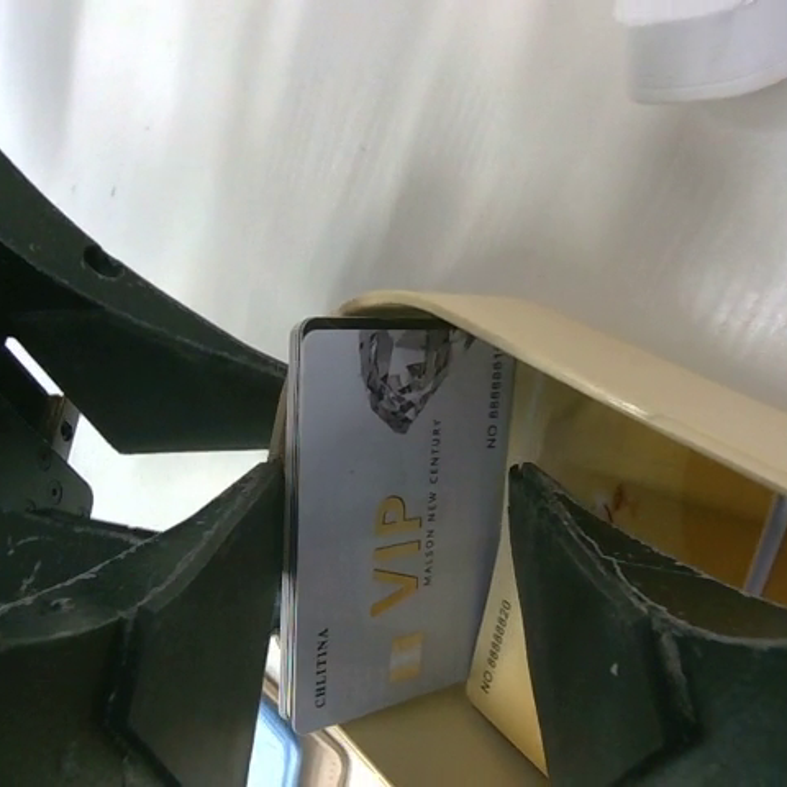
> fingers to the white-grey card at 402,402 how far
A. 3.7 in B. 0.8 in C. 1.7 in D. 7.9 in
B. 0.8 in
